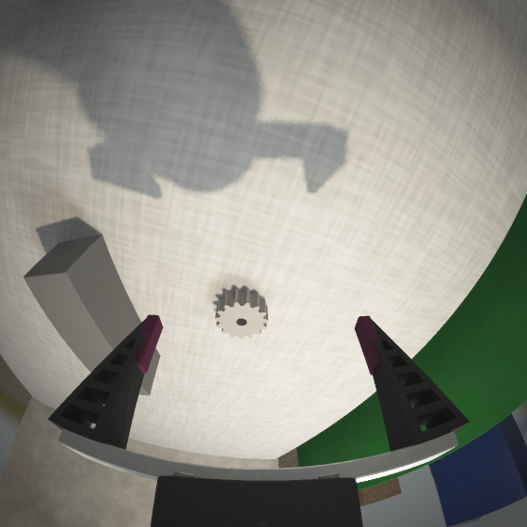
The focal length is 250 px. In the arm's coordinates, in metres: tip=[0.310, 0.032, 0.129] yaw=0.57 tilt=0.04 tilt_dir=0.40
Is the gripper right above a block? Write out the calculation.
Block: at (87, 301)
Where the gripper would land: (255, 229)
Error right in the picture: about -0.132 m
Error up in the picture: about -0.030 m
Picture right, in the arm's axes = (cos(yaw), sin(yaw)) = (cos(0.57), sin(0.57)) = (0.842, 0.540)
Picture up, in the arm's axes = (-sin(yaw), cos(yaw)) = (-0.540, 0.842)
Move = error right * picture right + error up * picture up = -0.132 * (0.842, 0.540) + (-0.030) * (-0.540, 0.842) = (-0.095, -0.097) m
Goal = tip + move = (0.310, 0.032) + (-0.095, -0.097) = (0.215, -0.065) m
Length of the move = sqrt((-0.095)^2 + (-0.097)^2) = 0.136 m
Lined up (within 0.02 m)? 0.136 >= 0.02, so no
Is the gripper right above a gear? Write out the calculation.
Gear: at (242, 309)
Where the gripper would land: (255, 229)
Error right in the picture: about -0.012 m
Error up in the picture: about -0.066 m
Picture right, in the arm's axes = (cos(yaw), sin(yaw)) = (cos(0.57), sin(0.57)) = (0.842, 0.540)
Picture up, in the arm's axes = (-sin(yaw), cos(yaw)) = (-0.540, 0.842)
Move = error right * picture right + error up * picture up = -0.012 * (0.842, 0.540) + (-0.066) * (-0.540, 0.842) = (0.026, -0.062) m
Goal = tip + move = (0.310, 0.032) + (0.026, -0.062) = (0.336, -0.030) m
Length of the move = sqrt(0.026^2 + (-0.062)^2) = 0.067 m
Lined up (within 0.02 m)? 0.067 >= 0.02, so no
